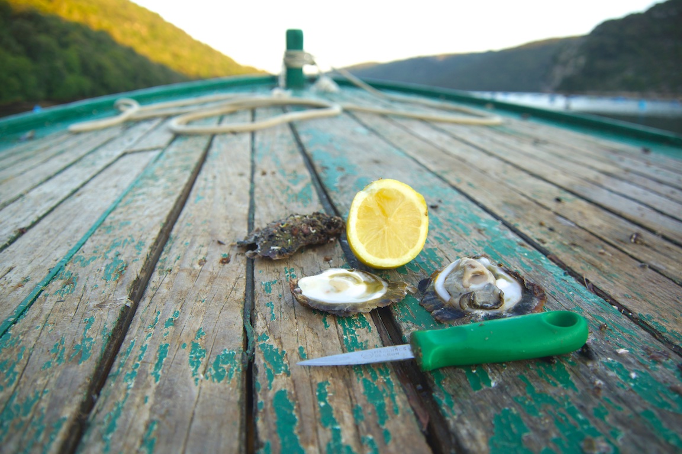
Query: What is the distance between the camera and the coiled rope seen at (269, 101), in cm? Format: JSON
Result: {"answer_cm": 96.0}
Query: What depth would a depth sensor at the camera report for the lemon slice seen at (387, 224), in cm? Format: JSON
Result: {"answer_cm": 32.5}
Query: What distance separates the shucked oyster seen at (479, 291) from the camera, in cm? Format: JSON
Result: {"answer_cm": 27.7}
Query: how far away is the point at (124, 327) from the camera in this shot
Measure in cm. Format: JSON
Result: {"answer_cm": 27.1}
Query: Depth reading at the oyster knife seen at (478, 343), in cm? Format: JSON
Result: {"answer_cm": 23.0}
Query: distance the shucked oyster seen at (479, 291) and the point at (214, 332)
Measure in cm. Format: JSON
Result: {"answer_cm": 16.6}
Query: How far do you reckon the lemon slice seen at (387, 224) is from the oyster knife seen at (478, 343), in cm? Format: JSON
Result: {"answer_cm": 12.0}
